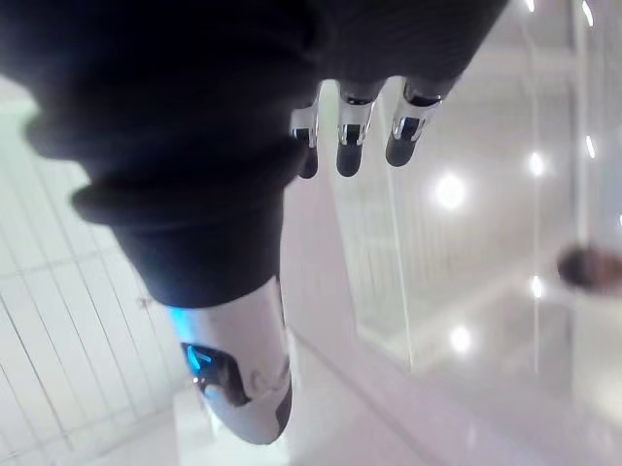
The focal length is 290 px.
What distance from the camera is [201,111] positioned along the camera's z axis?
0.05 metres

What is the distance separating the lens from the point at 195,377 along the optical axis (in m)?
0.08

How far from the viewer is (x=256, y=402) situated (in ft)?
0.26

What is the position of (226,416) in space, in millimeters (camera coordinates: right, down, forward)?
(-21, 48, 80)

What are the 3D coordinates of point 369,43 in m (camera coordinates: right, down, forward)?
(0.016, -0.048, 0.071)

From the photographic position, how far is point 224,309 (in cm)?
6.8

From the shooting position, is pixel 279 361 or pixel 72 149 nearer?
pixel 72 149

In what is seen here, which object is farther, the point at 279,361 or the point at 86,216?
the point at 279,361

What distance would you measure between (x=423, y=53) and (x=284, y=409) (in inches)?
4.15

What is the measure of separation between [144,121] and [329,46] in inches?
1.85

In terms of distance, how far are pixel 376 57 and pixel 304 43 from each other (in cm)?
2.1

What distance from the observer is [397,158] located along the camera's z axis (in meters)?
0.18

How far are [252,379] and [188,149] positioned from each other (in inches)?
2.29

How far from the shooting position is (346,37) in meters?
0.07

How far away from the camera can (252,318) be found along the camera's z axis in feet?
0.24

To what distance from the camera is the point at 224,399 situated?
7.6 centimetres

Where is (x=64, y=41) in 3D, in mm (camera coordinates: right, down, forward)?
(-32, -27, 39)

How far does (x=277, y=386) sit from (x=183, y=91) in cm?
7.4

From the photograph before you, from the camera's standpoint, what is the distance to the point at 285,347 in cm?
9.0
